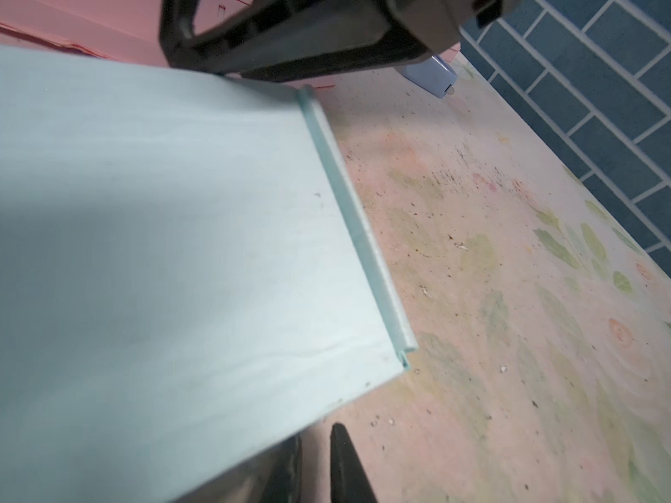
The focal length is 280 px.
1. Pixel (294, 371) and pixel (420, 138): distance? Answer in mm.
254 mm.
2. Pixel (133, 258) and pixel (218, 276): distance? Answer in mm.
20 mm.
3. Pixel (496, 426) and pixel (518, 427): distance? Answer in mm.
16 mm.
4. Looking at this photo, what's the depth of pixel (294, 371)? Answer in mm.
69 mm.
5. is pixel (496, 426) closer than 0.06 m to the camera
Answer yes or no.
No.
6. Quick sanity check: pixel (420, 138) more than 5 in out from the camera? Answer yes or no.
Yes.
